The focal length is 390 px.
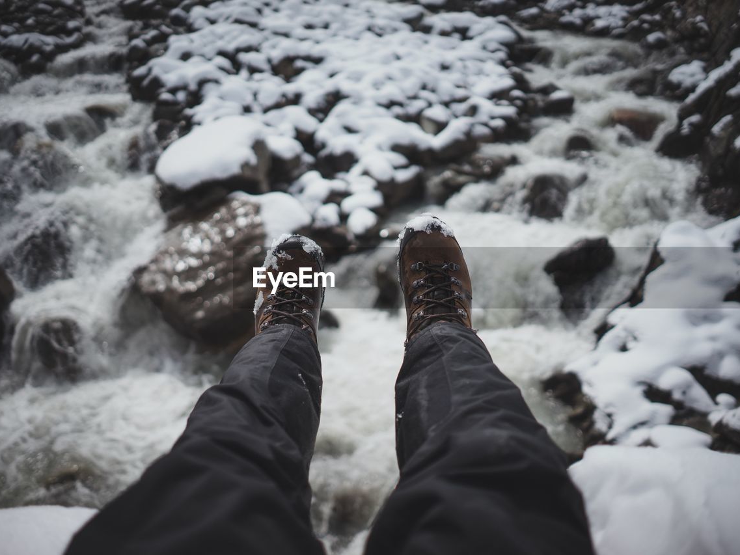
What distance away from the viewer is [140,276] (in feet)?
7.33

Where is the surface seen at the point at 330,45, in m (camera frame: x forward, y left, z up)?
(4.35, 0.44, 2.62)

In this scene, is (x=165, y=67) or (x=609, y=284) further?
(x=165, y=67)

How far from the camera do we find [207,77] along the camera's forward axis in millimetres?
3705

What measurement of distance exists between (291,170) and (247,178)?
1.61ft

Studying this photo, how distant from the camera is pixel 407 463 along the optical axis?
762 mm

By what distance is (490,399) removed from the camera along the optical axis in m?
0.78

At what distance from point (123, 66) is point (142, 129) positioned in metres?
1.72

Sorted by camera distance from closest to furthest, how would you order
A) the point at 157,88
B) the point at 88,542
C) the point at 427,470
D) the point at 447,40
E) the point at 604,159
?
the point at 88,542 → the point at 427,470 → the point at 604,159 → the point at 157,88 → the point at 447,40

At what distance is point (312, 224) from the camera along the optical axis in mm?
2618

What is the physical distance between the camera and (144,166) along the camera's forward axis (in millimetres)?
3187

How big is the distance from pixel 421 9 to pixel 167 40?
3.31m

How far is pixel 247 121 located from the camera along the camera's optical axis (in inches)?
109

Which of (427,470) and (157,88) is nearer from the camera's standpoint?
(427,470)

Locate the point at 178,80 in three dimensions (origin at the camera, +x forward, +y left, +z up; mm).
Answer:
(3692, 1860, 1908)

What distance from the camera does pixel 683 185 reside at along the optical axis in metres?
2.78

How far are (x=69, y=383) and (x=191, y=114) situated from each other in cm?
238

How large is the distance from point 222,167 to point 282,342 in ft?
5.81

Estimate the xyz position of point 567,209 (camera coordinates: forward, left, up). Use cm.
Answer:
(278, -139, 48)

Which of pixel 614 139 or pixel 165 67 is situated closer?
pixel 614 139

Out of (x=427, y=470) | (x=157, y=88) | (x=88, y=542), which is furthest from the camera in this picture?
(x=157, y=88)

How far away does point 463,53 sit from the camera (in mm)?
4375

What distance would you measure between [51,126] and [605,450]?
4.39 m
